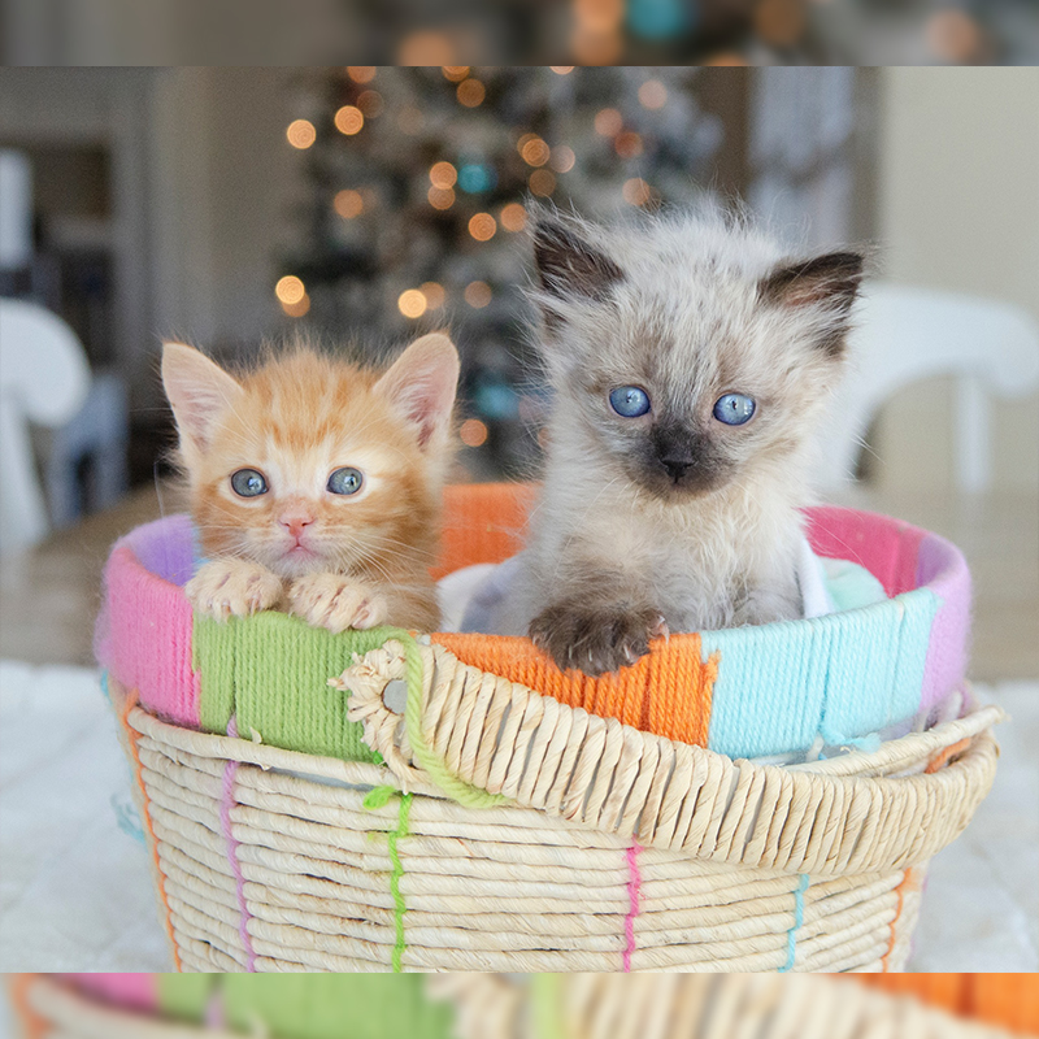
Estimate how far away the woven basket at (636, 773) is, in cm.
42.6
